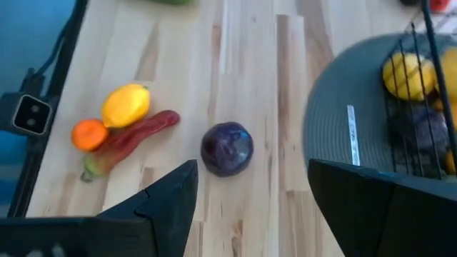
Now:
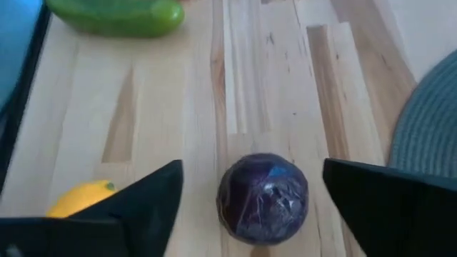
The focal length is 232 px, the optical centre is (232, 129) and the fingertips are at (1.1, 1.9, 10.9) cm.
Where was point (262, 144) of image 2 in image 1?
[239, 85]
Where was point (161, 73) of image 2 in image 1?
[178, 29]
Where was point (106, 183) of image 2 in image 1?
[144, 85]
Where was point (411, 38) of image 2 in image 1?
[337, 32]
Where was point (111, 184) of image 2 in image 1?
[145, 86]
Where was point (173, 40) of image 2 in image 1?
[187, 9]
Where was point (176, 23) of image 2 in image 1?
out of view
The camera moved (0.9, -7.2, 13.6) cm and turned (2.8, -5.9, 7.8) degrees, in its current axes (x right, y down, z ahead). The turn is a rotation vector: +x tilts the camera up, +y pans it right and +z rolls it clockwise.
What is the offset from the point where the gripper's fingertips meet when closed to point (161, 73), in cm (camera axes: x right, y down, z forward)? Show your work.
Match in image 1: (178, 29)
Lens distortion: small
With the camera's turn undone = (178, 29) rotated by (-2.8, 5.9, -7.8) degrees = (192, 50)
Shift in x = 192 - 161 = 31 px
Pixels from centre = 192 - 232 = -40 px
Depth = (focal length × move right - pixels from centre × move ahead) / shift = (232 × 0.9 - (-40) × 13.6) / 31 = (208.8 - (-544)) / 31 = 752.8 / 31 = 24.3 cm
Right of the camera = (x - centre x) × depth / focal length = (161 - 232) × 24.3 / 232 = -7.4 cm
Down from the camera = (y - centre y) × depth / focal length = (73 - 129) × 24.3 / 232 = -5.9 cm
Offset = (right, down, depth) - fingertips = (-7.4, -5.9, 24.3) - (1.1, 1.9, 10.9) = (-8.5, -7.8, 13.4) cm
Between the fingers? no
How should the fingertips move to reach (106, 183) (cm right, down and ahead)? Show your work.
Match in image 1: (144, 85)
Lens distortion: small
With the camera's turn undone = (144, 85) rotated by (-2.8, 5.9, -7.8) degrees = (167, 108)
Shift in y = 108 - 183 = -75 px
Pixels from centre = 108 - 129 = -21 px
Depth = (focal length × move down - pixels from centre × move ahead) / shift = (232 × (-7.2) - (-21) × 13.6) / (-75) = (-1670.4 - (-285.6)) / (-75) = -1384.8 / (-75) = 18.5 cm
Right of the camera = (x - centre x) × depth / focal length = (106 - 232) × 18.5 / 232 = -10.0 cm
Down from the camera = (y - centre y) × depth / focal length = (183 - 129) × 18.5 / 232 = 4.3 cm
Offset = (right, down, depth) - fingertips = (-10.0, 4.3, 18.5) - (1.1, 1.9, 10.9) = (-11.1, 2.4, 7.6) cm
Between the fingers? no
